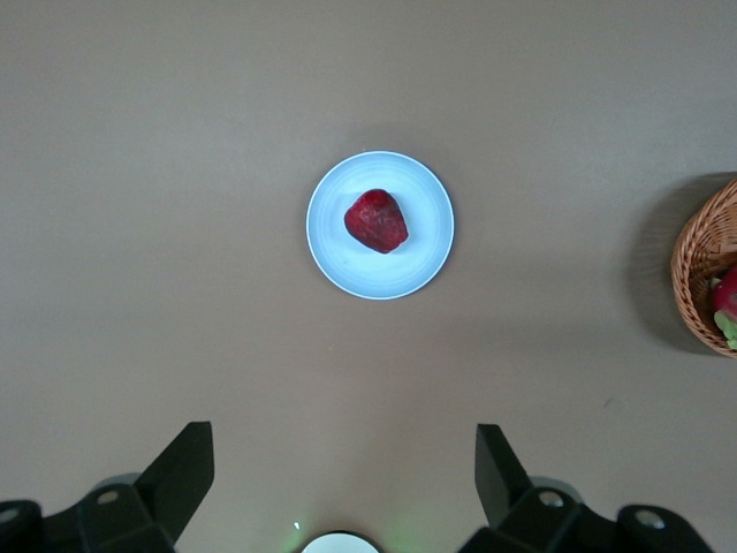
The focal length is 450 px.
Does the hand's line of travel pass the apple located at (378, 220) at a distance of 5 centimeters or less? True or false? false
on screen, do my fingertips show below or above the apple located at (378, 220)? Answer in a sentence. In the photo, the fingertips are below the apple located at (378, 220).
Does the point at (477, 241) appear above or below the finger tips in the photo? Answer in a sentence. The point at (477, 241) appears above the finger tips in the photo.
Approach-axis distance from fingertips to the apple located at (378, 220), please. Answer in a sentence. Looking down the gripper's axis, the fingertips are behind the apple located at (378, 220) by 400 millimeters.
